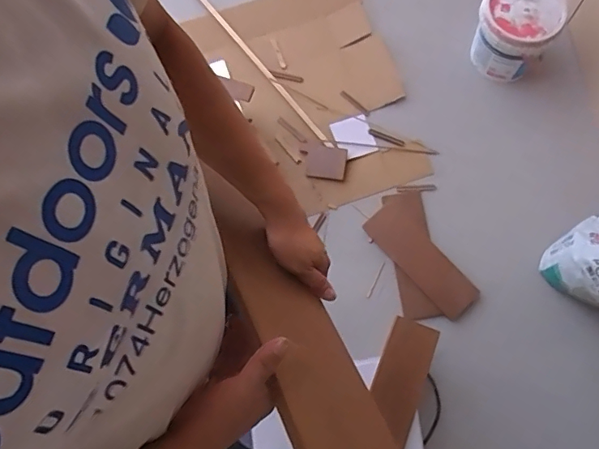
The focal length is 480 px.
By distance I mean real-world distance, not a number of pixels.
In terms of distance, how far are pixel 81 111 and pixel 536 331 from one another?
148.9cm

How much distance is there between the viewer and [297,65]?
173.9 cm

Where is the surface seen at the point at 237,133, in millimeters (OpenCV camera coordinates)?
(-70, -103, 557)

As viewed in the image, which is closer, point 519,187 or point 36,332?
point 36,332

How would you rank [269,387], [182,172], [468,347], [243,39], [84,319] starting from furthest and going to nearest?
[243,39]
[468,347]
[269,387]
[182,172]
[84,319]

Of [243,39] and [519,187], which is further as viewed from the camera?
[243,39]

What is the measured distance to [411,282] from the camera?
147.1cm

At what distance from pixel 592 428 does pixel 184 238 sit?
143.5cm

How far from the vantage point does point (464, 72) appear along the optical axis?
66.05 inches

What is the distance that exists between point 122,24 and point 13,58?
0.296 feet

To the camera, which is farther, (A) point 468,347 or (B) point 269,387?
(A) point 468,347

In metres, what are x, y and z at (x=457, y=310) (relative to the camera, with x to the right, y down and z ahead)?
(0.473, 0.256, 1.414)

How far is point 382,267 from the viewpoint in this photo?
59.33 inches

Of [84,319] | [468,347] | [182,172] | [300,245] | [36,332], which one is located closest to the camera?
[36,332]

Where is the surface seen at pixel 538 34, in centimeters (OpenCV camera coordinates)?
(72.7, -57.8, 142.0)

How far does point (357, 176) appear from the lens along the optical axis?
5.259ft

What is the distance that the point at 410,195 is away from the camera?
156.6cm

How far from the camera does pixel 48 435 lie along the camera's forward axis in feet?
0.834

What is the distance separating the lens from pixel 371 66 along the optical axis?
5.582ft

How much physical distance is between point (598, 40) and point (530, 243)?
2.172ft

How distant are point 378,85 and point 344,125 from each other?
19.5cm

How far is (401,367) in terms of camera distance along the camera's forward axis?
1257mm

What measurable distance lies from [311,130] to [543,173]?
2.552 feet
